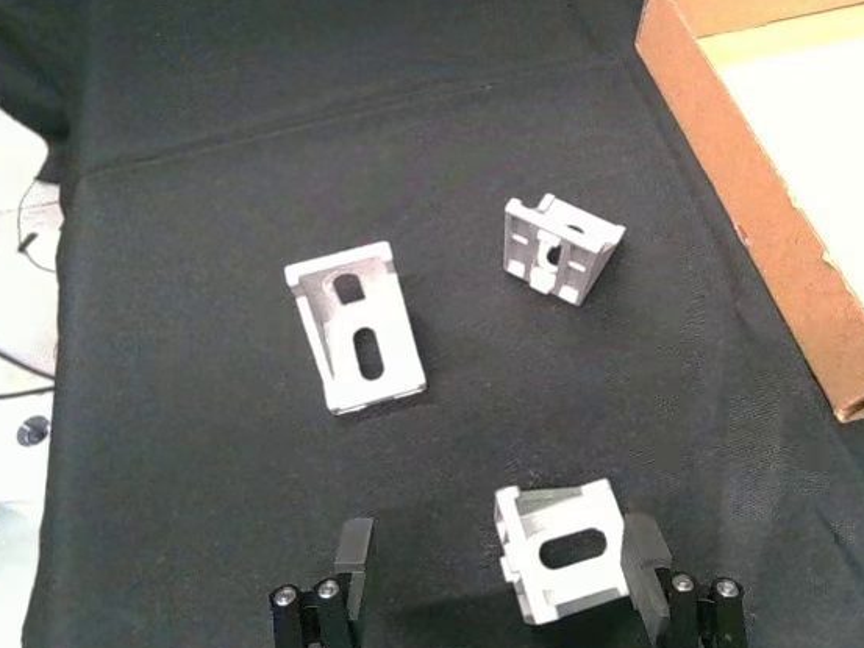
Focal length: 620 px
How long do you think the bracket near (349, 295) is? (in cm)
Approximately 5.4 cm.

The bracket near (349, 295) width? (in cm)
It's about 3.5 cm across.

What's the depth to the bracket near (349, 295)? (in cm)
It's roughly 23.1 cm from the lens.

